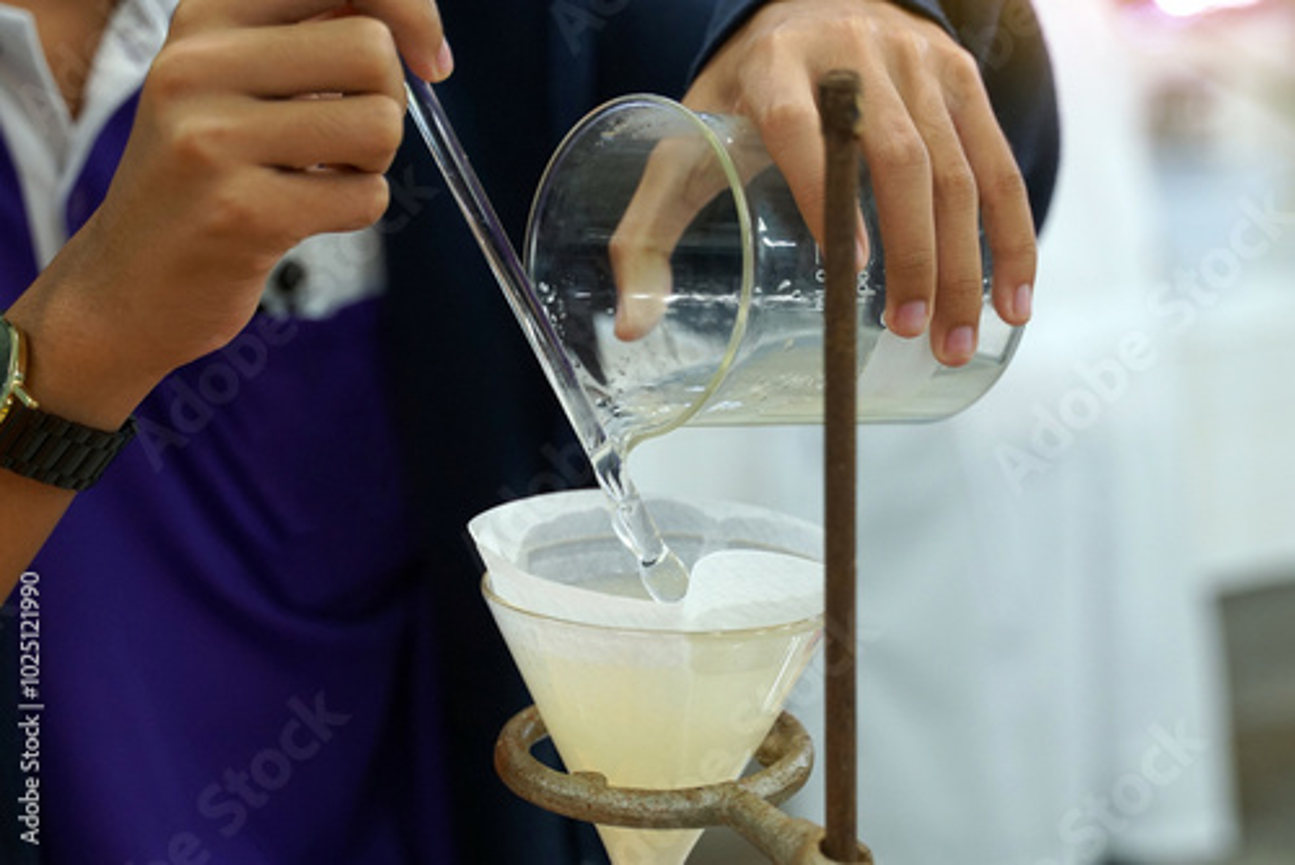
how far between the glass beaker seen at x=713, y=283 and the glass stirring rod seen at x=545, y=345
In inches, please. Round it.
They're about 3 inches apart.
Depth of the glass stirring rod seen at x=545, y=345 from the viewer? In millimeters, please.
Looks like 607 millimeters.
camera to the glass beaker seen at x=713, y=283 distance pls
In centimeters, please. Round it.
I'd say 65 centimeters.
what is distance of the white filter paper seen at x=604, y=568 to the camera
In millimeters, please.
The depth is 599 millimeters.
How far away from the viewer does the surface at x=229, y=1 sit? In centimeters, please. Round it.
Around 58 centimeters.
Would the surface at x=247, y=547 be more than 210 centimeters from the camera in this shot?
No
